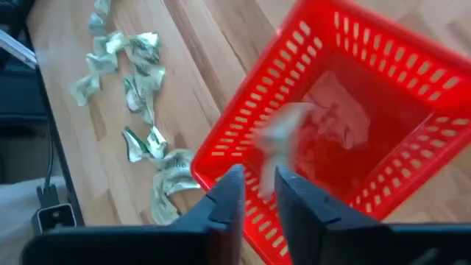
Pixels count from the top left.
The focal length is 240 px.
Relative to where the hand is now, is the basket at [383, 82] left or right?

right

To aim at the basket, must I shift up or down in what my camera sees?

up

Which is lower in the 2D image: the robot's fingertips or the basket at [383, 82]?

the robot's fingertips

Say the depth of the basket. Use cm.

16.7 centimetres

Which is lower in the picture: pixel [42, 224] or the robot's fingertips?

pixel [42, 224]

